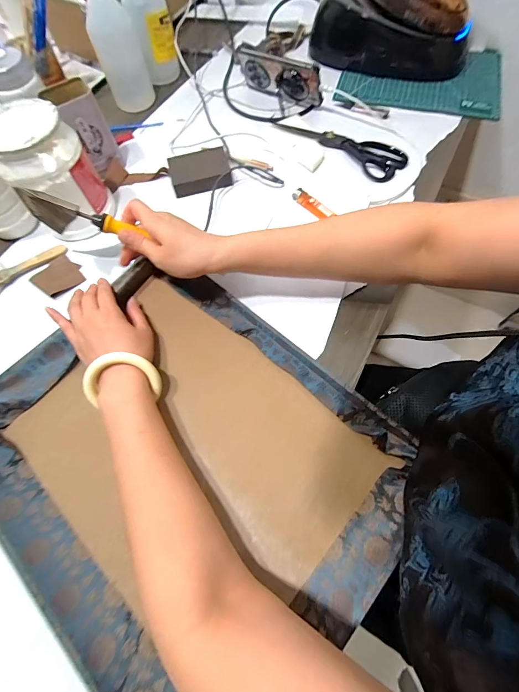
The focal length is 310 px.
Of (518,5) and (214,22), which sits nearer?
(518,5)

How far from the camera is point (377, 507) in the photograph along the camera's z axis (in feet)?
1.032

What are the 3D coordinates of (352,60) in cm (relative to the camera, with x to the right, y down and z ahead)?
(18.5, -56.4, 61.9)

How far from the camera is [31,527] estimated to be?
12.42 inches

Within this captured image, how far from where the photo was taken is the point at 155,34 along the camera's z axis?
0.572m

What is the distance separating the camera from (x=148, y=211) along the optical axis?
1.165 ft

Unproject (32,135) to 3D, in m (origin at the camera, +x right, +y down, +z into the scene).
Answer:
(-0.293, -0.272, 0.404)

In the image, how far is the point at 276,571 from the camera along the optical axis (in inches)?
11.77

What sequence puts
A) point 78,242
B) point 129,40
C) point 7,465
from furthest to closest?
point 129,40
point 78,242
point 7,465

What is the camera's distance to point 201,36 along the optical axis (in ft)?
2.484

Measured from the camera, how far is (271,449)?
0.351 m

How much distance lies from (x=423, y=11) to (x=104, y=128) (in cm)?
58.9

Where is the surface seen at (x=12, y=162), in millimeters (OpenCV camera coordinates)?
(-296, -220, 376)

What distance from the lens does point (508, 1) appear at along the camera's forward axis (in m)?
0.590

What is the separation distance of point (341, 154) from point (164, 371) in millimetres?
465

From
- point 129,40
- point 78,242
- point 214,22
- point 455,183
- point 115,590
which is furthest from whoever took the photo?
point 455,183

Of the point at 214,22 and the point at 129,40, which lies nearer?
the point at 129,40

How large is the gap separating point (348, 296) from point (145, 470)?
1.041 ft

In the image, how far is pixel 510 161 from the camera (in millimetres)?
784

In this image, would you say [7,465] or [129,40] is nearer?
[7,465]

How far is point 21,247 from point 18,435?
0.301 metres

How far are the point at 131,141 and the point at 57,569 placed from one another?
65.4cm

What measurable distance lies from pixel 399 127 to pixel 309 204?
0.265 metres
